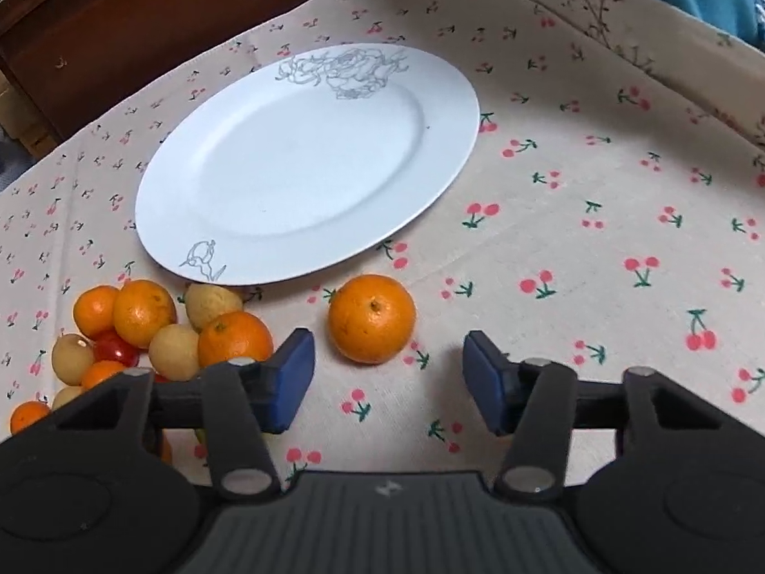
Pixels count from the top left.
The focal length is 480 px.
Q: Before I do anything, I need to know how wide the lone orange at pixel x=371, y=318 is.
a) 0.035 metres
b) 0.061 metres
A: a
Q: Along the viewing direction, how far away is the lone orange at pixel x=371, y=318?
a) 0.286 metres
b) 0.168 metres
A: b
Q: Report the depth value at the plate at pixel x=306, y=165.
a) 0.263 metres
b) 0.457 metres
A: a
